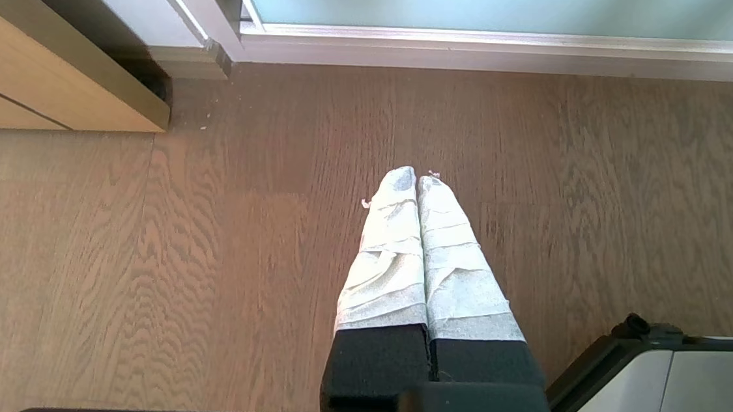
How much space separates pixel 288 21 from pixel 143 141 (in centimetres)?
31.6

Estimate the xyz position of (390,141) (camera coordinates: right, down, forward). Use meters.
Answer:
(0.040, -0.107, 0.703)

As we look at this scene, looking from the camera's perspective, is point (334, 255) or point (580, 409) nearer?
point (580, 409)

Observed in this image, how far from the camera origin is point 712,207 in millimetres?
664

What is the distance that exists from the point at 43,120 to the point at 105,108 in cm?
14.4

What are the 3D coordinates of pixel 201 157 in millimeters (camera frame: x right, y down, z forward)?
(-273, -80, 706)

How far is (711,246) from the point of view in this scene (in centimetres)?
65.3

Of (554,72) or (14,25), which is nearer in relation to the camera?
(14,25)

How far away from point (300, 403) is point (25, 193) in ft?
1.858

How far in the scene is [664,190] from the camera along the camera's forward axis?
672 mm

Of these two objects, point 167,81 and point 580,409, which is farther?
point 167,81

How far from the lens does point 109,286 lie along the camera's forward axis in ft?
2.206

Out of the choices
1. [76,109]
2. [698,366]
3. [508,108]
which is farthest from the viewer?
[508,108]

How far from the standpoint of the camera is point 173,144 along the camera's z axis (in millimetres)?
711

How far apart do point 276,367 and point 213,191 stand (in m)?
0.295

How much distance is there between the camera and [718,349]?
1.229 feet

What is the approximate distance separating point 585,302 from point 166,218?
673mm

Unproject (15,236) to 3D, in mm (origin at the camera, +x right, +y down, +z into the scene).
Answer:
(-568, 50, 692)

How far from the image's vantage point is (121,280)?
67.3cm

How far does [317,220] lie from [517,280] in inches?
12.83

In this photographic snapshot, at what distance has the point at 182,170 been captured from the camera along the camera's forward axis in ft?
2.306

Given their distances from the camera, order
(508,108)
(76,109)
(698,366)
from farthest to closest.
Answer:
(508,108) > (76,109) > (698,366)

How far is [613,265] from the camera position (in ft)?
2.146
